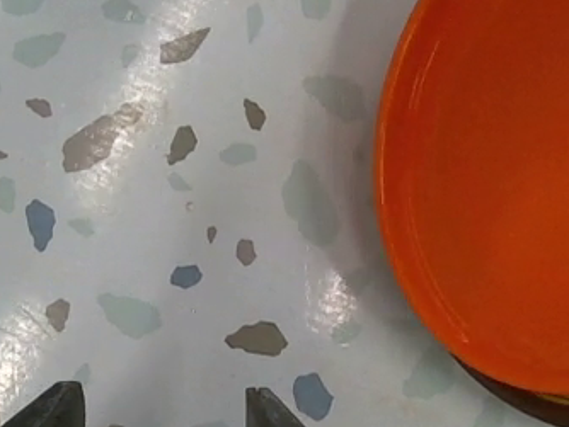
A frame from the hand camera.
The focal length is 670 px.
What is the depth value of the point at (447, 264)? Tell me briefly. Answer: 211 mm.
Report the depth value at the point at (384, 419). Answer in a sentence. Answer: It's 218 mm away.
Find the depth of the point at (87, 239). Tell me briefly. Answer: 207 mm or so.
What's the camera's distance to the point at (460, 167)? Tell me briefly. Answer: 215 mm.
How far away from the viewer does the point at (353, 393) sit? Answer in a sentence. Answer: I'd estimate 217 mm.
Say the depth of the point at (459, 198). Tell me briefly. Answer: Estimated at 215 mm.
